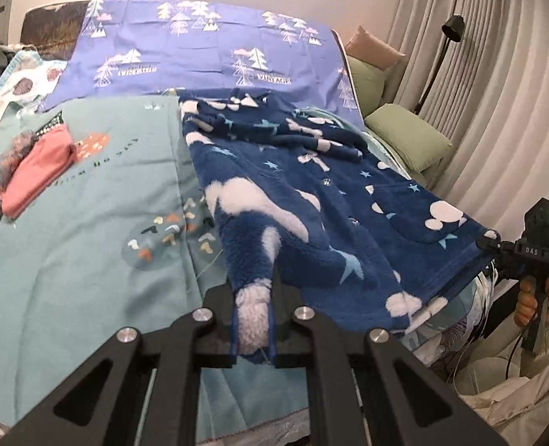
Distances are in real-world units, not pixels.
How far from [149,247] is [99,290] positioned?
67 mm

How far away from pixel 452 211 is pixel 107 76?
1135 mm

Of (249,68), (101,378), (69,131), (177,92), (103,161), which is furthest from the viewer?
(249,68)

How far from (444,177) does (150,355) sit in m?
1.544

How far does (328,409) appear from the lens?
0.045 metres

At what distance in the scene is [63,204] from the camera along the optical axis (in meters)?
0.233

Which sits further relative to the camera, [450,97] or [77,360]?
[450,97]

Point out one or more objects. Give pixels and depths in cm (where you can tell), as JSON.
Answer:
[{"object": "folded pink cloth", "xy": [39, 170]}, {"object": "floor lamp", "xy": [454, 30]}, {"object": "dark blue fleece garment", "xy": [302, 210]}, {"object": "teal blanket", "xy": [63, 257], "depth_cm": 18.1}, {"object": "purple tree-print sheet", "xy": [202, 47], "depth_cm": 86.7}]

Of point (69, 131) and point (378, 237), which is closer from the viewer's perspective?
point (378, 237)

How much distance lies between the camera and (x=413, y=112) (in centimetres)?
129.7

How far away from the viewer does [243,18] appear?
96.6 centimetres

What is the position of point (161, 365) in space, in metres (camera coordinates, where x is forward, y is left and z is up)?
(0.055, 0.030, -0.040)

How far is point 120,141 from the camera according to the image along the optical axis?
13.65 inches

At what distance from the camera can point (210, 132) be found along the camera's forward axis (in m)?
0.370

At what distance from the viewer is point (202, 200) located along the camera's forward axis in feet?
0.941

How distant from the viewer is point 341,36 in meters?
1.250

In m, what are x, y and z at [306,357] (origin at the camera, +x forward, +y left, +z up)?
(0.071, -0.011, -0.044)

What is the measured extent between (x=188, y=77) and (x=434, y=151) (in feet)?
3.840
